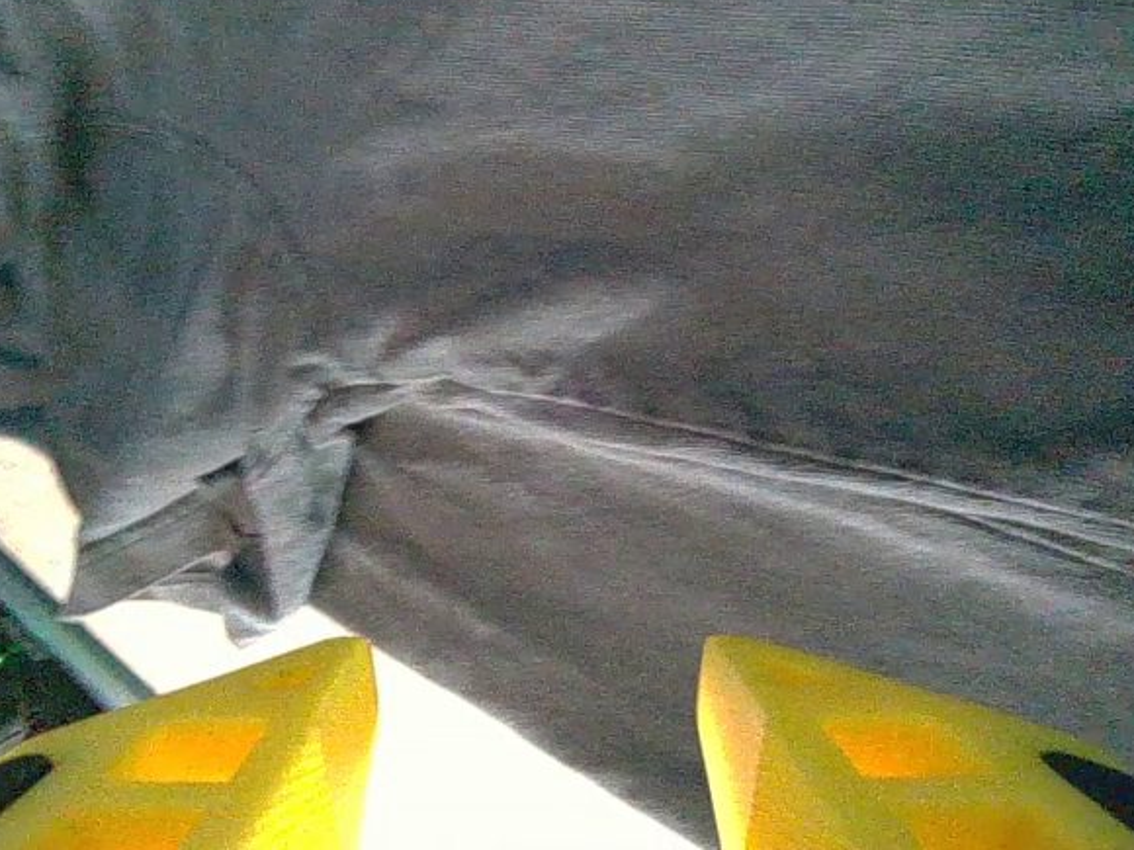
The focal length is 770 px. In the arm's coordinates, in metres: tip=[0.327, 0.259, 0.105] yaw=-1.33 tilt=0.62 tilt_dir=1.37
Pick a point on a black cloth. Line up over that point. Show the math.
Black cloth: at (585, 282)
Spot straight below the gripper: (758, 473)
Error right in the picture ≈ -0.043 m
Error up in the picture ≈ 0.040 m
Picture right, in the arm's axes = (cos(yaw), sin(yaw)) = (cos(-1.33), sin(-1.33)) = (0.238, -0.971)
Picture up, in the arm's axes = (-sin(yaw), cos(yaw)) = (0.971, 0.238)
Move = error right × picture right + error up × picture up = -0.043 × (0.238, -0.971) + 0.040 × (0.971, 0.238) = (0.029, 0.051) m
New position = tip + move = (0.327, 0.259) + (0.029, 0.051) = (0.356, 0.310) m
Length of the move = √(0.029² + 0.051²) = 0.059 m
Lined up before the move (within 0.02 m)? 0.059 ≥ 0.02, so no
